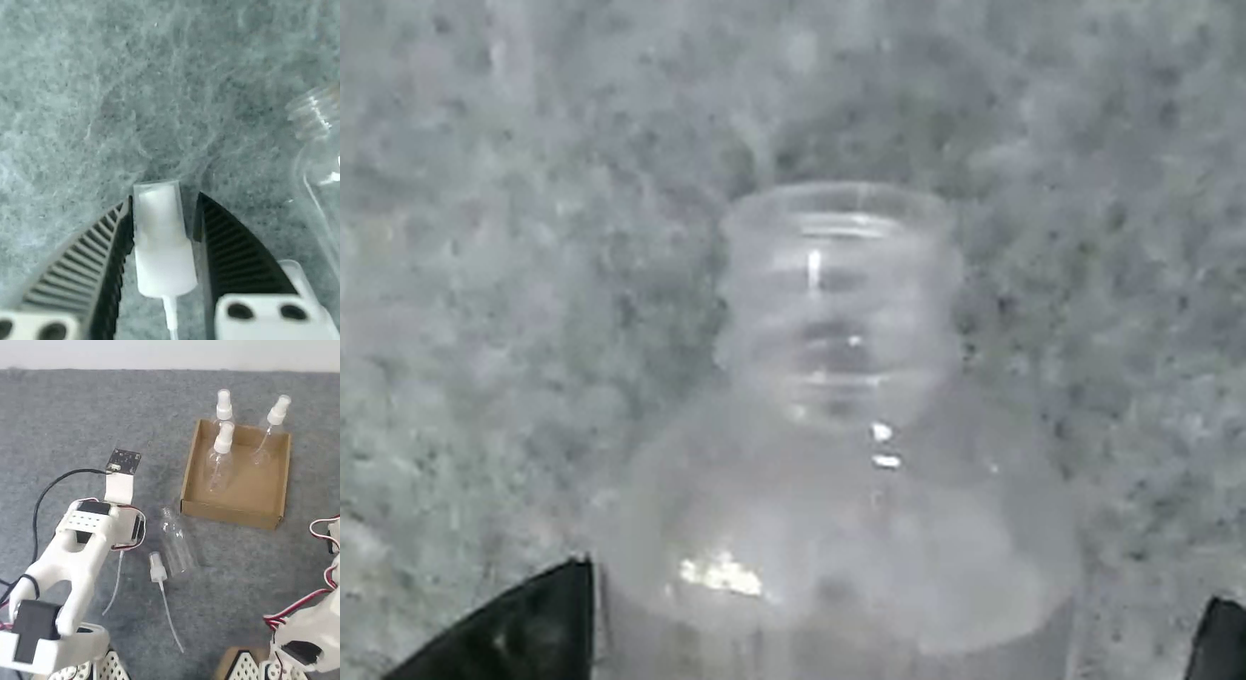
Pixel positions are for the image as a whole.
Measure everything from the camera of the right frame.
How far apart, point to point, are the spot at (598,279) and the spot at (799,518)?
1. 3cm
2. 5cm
1
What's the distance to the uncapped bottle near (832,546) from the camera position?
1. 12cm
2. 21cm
1
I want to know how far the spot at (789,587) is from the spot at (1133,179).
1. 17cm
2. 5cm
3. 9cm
2
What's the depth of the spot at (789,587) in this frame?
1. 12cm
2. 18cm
1
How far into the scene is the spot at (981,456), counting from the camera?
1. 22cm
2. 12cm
2
